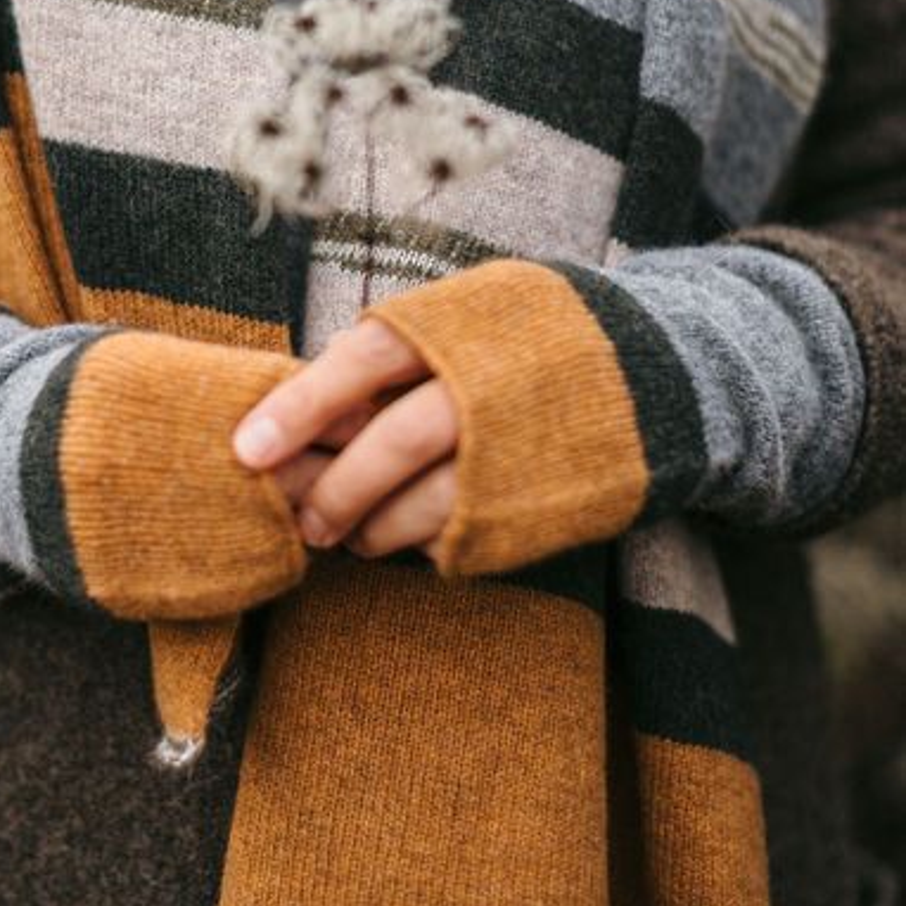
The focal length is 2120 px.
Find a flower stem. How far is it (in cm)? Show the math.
Location: (371, 214)
Endpoints: (368, 117), (368, 304)
Apparent size = 304 - 117 = 187 px
Real size: about 7.5 cm
Depth = focal length * real size / apparent size = 2120 * 7.5 / 187 = 85.0 cm
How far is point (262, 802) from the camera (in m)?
0.82
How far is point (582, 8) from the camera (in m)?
0.88
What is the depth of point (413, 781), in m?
0.81
